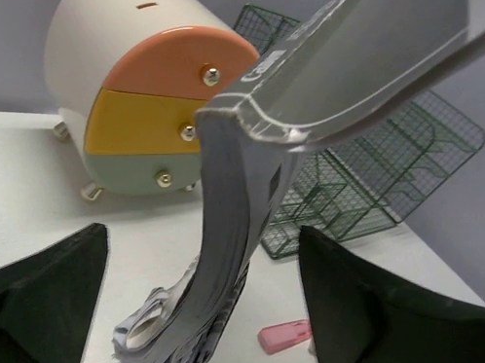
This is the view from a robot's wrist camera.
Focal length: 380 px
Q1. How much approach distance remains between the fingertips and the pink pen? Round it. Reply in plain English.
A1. Along the tool axis, the pink pen sits beyond the tool tip by 7 centimetres.

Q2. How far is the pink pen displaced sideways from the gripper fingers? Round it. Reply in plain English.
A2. To line the gripper up with the pink pen, it needs to move 8 centimetres right.

